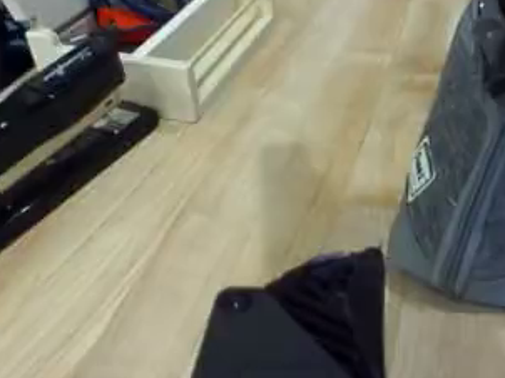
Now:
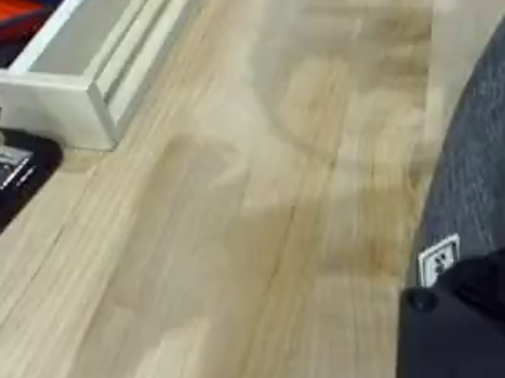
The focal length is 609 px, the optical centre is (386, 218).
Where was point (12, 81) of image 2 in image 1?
[135, 60]
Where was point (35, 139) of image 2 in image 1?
[142, 108]
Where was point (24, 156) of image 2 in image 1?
[133, 116]
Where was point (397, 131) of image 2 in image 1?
[413, 125]
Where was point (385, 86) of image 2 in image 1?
[406, 97]
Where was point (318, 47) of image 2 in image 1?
[356, 71]
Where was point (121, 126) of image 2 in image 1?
[203, 107]
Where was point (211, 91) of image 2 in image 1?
[272, 92]
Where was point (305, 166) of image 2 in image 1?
[340, 141]
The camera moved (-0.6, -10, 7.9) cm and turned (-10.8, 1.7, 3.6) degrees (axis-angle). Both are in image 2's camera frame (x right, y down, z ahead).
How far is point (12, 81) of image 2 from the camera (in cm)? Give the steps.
Match in image 1: (135, 60)
Lens distortion: small
Without the rotation = (135, 60) rotated by (10.8, -1.7, -3.6) degrees = (81, -55)
Parallax in y = -55 − 81 = -136 px
Pixels from centre = -55 − 218 = -273 px
Depth = (focal length × move down − pixels from centre × move ahead) / parallax = (609 × (-10) − (-273) × 7.9) / (-136) = (-6090 − (-2156.7)) / (-136) = -3933.3 / (-136) = 28.9 cm
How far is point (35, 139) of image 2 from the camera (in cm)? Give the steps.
Match in image 1: (142, 108)
Lens distortion: small
Without the rotation = (142, 108) rotated by (10.8, -1.7, -3.6) degrees = (97, -1)
Parallax in y = -1 − 139 = -140 px
Pixels from centre = -1 − 218 = -219 px
Depth = (focal length × move down − pixels from centre × move ahead) / parallax = (609 × (-10) − (-219) × 7.9) / (-140) = (-6090 − (-1730.1)) / (-140) = -4359.9 / (-140) = 31.1 cm
